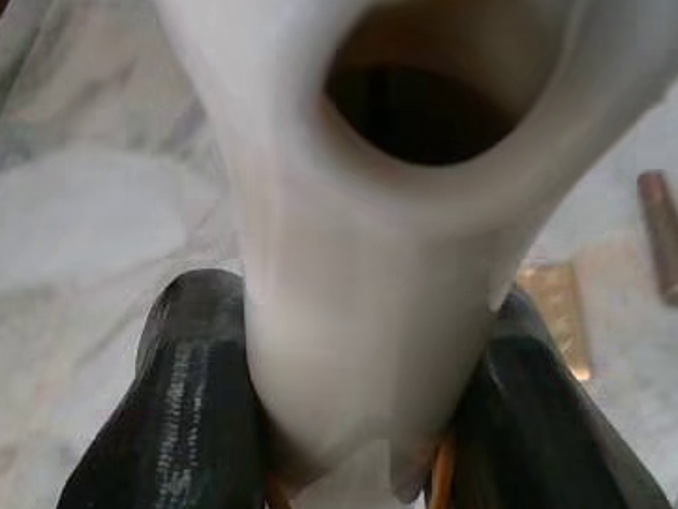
1. How far from the camera would you say point (x=10, y=504) is in inches? Round it. Write numbers in words.
thirty-five inches
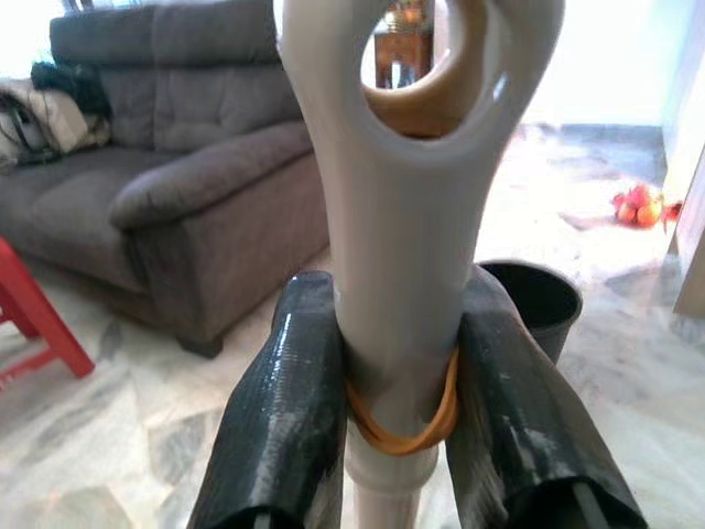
2. How far from the camera would you say point (x=73, y=500) is in inches? Round it. Write numbers in words.
thirty-nine inches
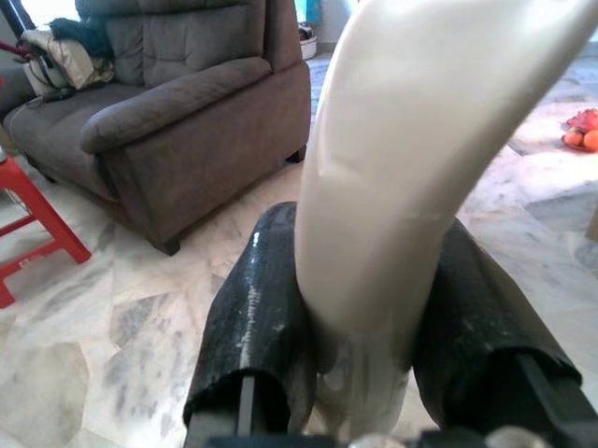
3. How far from the camera would you say point (x=34, y=404) is in inches? Round it. Write numbers in words.
forty inches
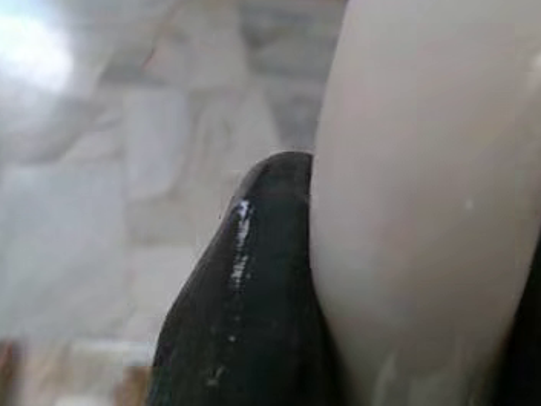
4. How far from the camera would you say point (x=46, y=356) is in inches? Round it. Write numbers in words.
thirty-four inches
